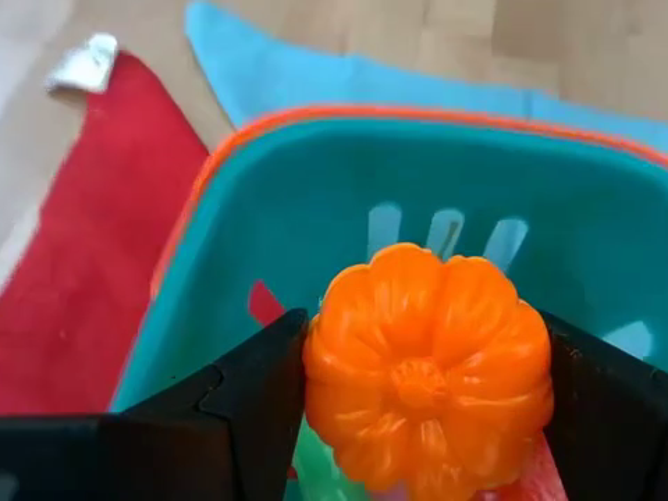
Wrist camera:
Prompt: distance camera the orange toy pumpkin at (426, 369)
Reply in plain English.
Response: Somewhere near 8.5 centimeters.

